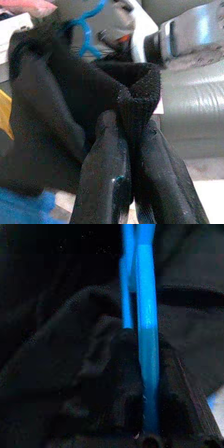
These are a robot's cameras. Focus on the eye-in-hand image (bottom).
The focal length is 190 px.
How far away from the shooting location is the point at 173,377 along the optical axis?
6.3 cm

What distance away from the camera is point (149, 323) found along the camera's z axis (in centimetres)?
7.0

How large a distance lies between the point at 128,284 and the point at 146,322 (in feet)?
0.169

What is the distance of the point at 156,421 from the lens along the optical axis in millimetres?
64

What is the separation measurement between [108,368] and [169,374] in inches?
0.83

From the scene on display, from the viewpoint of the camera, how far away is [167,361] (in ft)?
0.227

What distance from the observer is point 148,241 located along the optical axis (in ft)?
0.251

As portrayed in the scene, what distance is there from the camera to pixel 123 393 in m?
0.058

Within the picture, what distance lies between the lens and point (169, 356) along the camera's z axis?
7.2 cm

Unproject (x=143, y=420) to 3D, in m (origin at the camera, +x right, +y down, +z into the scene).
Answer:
(0.011, 0.029, 0.064)

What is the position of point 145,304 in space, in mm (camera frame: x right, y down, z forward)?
(12, -12, 71)

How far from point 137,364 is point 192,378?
2.0 cm

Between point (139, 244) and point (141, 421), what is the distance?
6.7 cm

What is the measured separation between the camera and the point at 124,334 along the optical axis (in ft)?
0.303

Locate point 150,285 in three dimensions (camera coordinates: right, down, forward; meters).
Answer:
(0.015, -0.020, 0.073)

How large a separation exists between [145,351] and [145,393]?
0.015 m

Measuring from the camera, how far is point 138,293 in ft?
0.240

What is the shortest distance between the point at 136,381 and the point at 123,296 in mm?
72
